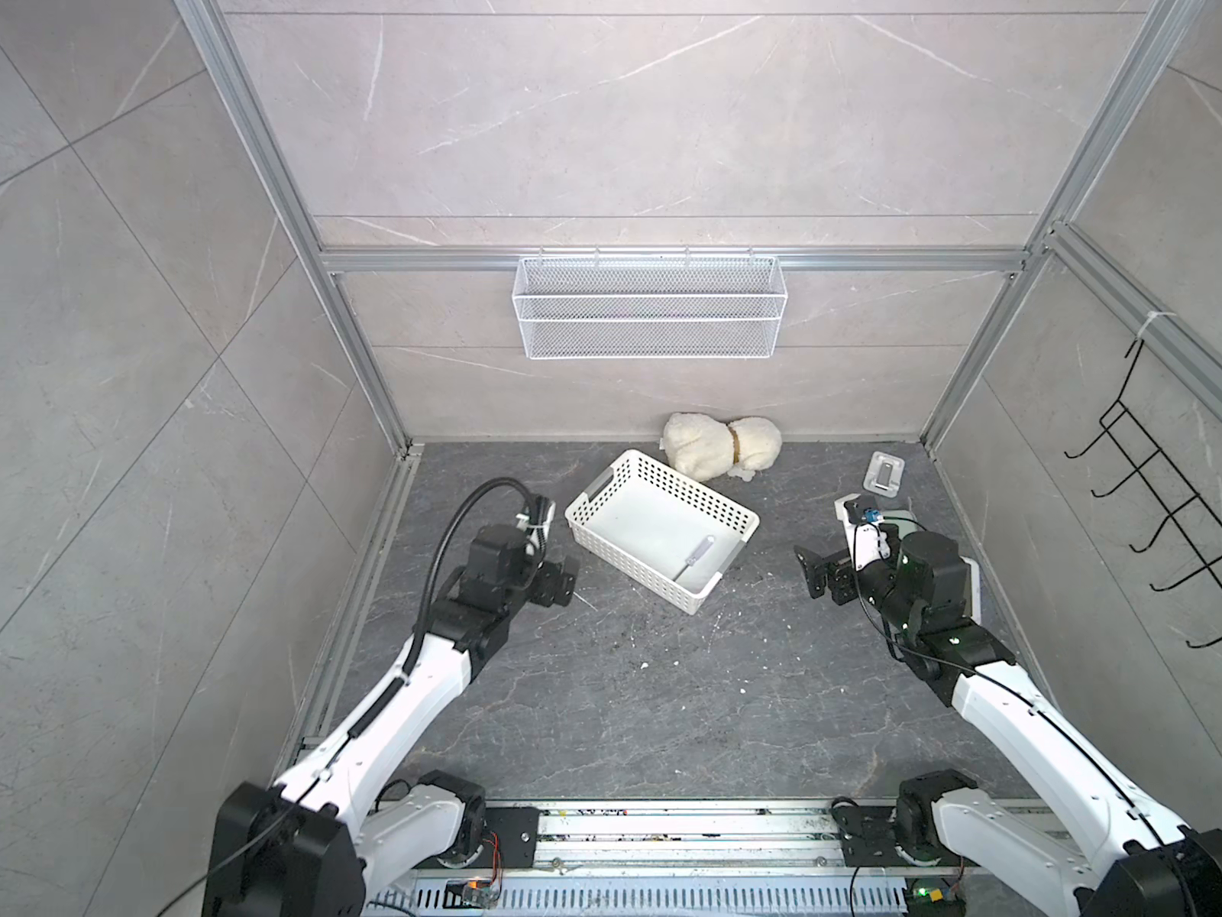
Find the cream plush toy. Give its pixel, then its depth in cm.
(703, 447), 108.8 cm
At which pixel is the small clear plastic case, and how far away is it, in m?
(885, 469), 1.162 m
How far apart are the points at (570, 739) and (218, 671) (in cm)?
48.8
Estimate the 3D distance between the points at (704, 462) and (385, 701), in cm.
74.6
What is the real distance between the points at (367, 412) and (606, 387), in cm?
49.7
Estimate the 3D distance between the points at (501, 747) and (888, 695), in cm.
60.5
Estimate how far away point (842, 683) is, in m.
0.892
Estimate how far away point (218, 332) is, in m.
0.739
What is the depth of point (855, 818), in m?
0.764
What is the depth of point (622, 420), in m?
1.230
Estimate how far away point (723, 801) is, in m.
0.786
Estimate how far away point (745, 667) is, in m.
0.909
